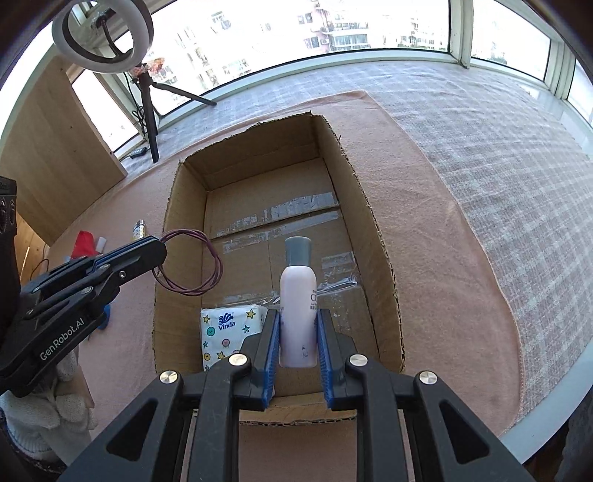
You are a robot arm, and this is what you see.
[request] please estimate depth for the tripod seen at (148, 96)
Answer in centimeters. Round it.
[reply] 30
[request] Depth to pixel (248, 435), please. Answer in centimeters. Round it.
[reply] 16
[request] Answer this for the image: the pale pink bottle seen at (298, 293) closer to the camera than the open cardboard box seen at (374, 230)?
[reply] Yes
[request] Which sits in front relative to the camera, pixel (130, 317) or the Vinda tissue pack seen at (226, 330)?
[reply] Vinda tissue pack seen at (226, 330)
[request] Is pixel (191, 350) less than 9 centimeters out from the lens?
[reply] No
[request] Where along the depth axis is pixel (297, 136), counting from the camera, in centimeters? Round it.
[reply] 23
